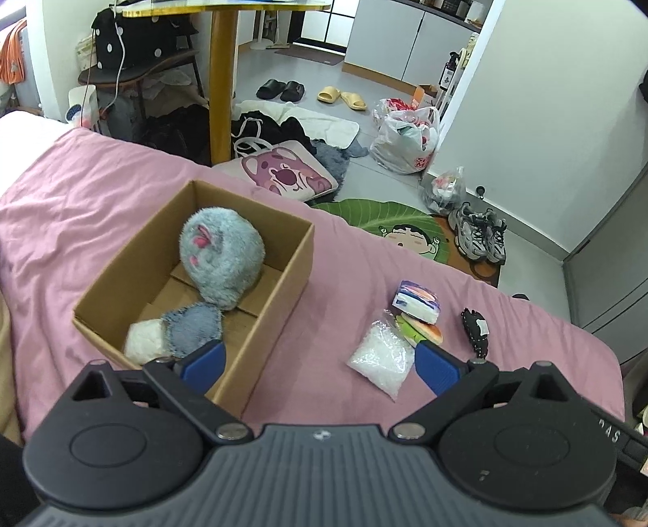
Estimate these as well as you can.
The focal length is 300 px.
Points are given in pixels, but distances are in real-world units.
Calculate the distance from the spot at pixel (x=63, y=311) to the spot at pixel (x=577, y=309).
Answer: 171.5 cm
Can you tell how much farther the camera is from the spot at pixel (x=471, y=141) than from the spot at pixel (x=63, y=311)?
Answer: 81.3 cm
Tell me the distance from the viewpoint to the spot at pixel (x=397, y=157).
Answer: 126.1 cm
